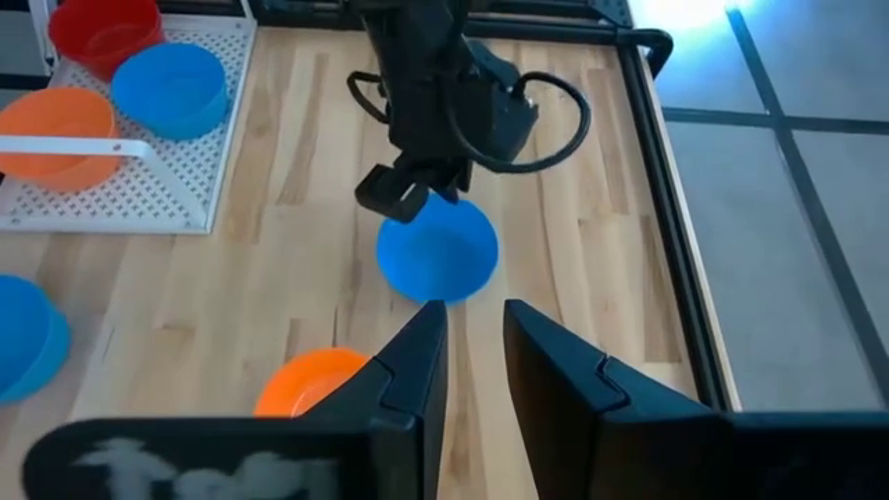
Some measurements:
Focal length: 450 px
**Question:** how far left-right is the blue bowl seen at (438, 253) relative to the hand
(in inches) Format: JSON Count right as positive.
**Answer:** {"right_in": -0.6}

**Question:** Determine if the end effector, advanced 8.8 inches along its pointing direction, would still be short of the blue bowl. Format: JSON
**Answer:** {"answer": true}

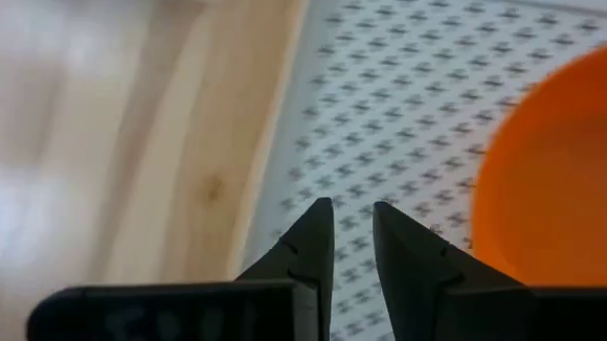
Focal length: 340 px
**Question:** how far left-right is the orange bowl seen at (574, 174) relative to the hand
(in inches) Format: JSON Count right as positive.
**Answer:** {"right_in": 3.9}

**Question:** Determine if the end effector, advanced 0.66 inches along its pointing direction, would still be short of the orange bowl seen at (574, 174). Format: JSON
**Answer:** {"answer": true}

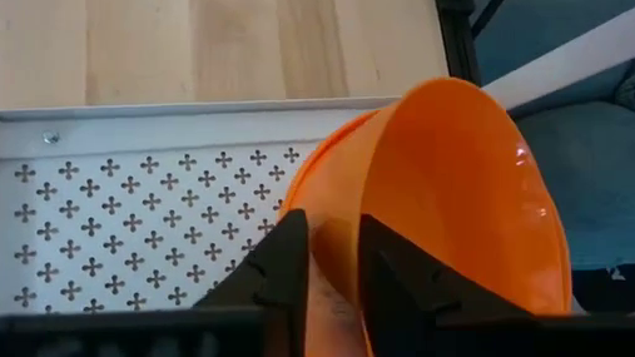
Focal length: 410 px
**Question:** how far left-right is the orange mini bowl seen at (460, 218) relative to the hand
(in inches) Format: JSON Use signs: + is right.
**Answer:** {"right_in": 2.1}

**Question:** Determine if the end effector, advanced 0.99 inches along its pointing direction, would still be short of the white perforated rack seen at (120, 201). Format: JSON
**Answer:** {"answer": true}

